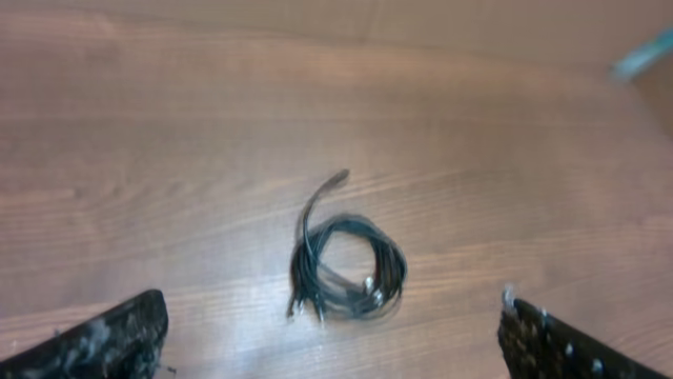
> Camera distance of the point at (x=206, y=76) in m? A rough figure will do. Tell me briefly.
Maybe 0.47 m.
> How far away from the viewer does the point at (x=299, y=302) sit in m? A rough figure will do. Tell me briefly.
0.38 m, roughly.
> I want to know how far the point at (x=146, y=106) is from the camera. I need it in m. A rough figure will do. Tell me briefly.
Looks like 0.42 m.
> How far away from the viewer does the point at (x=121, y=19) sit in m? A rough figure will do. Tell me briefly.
The depth is 0.46 m.
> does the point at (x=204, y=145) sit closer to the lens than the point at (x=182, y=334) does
No.
